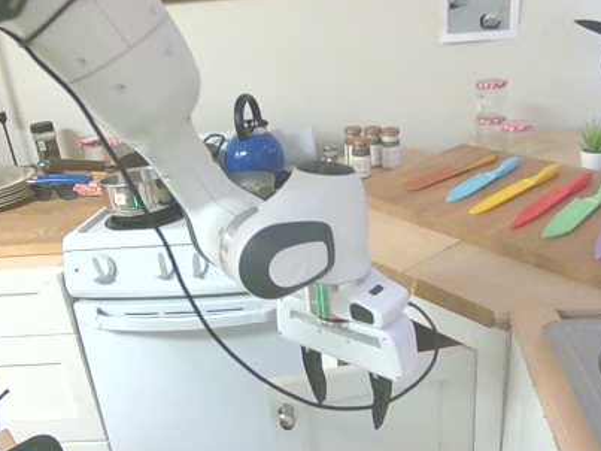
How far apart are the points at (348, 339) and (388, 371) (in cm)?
6.2
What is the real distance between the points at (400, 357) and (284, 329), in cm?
18.7
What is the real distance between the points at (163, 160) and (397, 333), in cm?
32.2
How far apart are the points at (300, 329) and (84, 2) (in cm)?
47.4
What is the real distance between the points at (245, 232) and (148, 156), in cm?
12.6
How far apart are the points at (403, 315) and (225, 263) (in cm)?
21.6
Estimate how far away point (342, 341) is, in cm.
72.6
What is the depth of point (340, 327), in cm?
72.3
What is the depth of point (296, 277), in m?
0.61
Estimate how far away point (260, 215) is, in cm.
61.4
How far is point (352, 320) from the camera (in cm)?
68.5
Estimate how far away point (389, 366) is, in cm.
68.9
